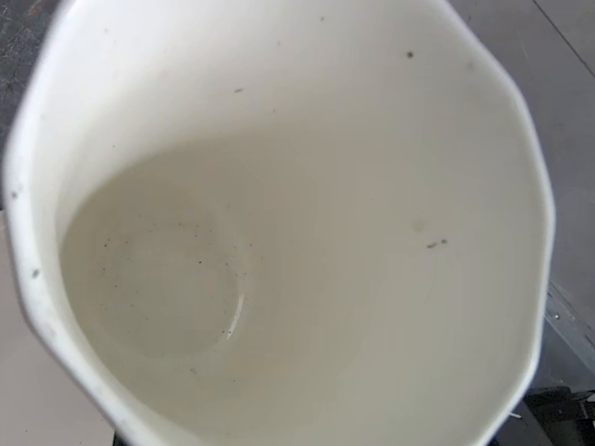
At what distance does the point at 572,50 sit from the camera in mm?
636

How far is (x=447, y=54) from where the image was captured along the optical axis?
0.087 metres

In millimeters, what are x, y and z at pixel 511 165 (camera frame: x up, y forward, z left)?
(7, 88, -30)

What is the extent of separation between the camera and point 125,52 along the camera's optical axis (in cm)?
7.5

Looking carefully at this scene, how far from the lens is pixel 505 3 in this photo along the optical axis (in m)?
0.634

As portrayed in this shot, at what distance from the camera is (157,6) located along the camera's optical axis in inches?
2.90

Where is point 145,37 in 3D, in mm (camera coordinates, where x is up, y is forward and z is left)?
(26, 76, 23)

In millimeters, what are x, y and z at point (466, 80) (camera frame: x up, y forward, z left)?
(20, 88, -24)

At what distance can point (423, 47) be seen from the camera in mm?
88

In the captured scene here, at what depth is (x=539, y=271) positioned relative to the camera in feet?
0.280

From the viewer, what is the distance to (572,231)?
2.444 feet

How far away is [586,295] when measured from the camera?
2.586 feet

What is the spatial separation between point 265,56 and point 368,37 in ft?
0.054
